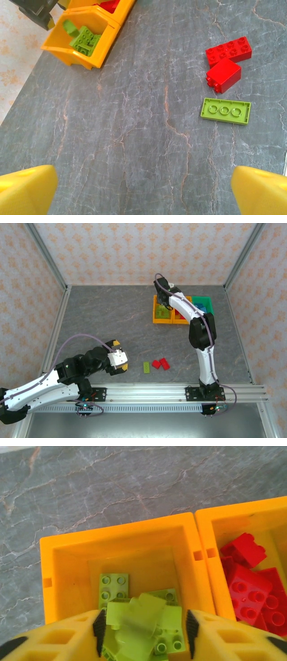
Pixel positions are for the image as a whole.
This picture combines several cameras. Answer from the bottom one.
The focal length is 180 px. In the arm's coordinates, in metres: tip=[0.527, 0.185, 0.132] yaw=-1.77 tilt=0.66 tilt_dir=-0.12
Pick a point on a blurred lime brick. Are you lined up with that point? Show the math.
Blurred lime brick: at (141, 619)
Spot straight below the gripper: (149, 606)
Gap right in the picture ~ -0.007 m
Gap up in the picture ~ -0.011 m
Picture right, in the arm's axes = (cos(yaw), sin(yaw)) = (cos(-1.77), sin(-1.77)) = (-0.198, -0.980)
Picture up, in the arm's axes = (-sin(yaw), cos(yaw)) = (0.980, -0.198)
Move = gap right * picture right + gap up * picture up = -0.007 * (-0.198, -0.980) + (-0.011) * (0.980, -0.198) = (-0.009, 0.009) m
New position = tip + move = (0.527, 0.185) + (-0.009, 0.009) = (0.518, 0.194) m
Length of the move = sqrt((-0.009)**2 + 0.009**2) = 0.013 m
Lined up (within 0.02 m)? 0.013 < 0.02, so yes
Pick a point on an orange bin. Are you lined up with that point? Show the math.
Orange bin: at (116, 542)
Spot straight below the gripper: (149, 606)
Gap right in the picture ~ -0.026 m
Gap up in the picture ~ 0.052 m
Picture right, in the arm's axes = (cos(yaw), sin(yaw)) = (cos(-1.77), sin(-1.77)) = (-0.198, -0.980)
Picture up, in the arm's axes = (-sin(yaw), cos(yaw)) = (0.980, -0.198)
Move = gap right * picture right + gap up * picture up = -0.026 * (-0.198, -0.980) + 0.052 * (0.980, -0.198) = (0.056, 0.015) m
New position = tip + move = (0.527, 0.185) + (0.056, 0.015) = (0.583, 0.200) m
Length of the move = sqrt(0.056**2 + 0.015**2) = 0.058 m
Lined up (within 0.02 m)? 0.058 >= 0.02, so no
